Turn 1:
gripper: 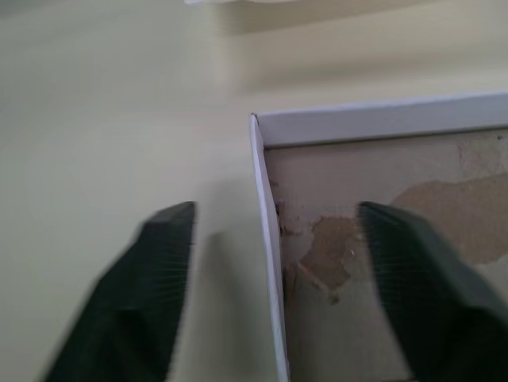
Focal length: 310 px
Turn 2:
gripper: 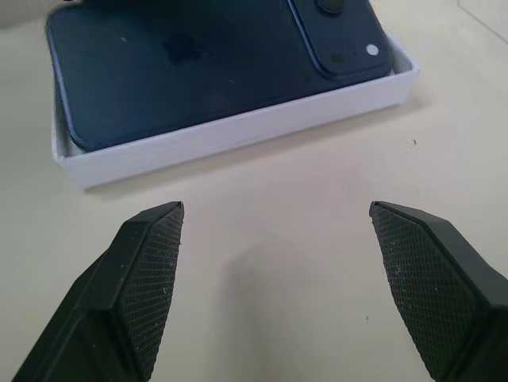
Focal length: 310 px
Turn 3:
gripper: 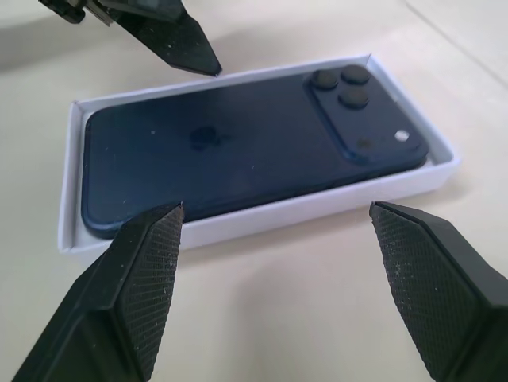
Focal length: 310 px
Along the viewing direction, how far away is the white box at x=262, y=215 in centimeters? Looking through the camera, the white box at x=262, y=215 is about 13.7 centimetres away.
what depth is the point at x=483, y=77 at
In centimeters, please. Looking through the camera, the point at x=483, y=77 is about 21.9 centimetres away.
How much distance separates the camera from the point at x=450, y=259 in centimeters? The range from the camera to the point at x=450, y=259 is 6.5 centimetres.
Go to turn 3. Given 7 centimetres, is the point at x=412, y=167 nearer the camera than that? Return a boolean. False
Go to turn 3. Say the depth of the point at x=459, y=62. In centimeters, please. From the look of it, the point at x=459, y=62 is 23.0 centimetres from the camera.
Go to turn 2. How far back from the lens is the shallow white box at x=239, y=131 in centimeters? From where the picture was taken, the shallow white box at x=239, y=131 is about 15.3 centimetres away.
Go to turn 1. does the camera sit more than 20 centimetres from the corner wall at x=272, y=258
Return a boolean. False
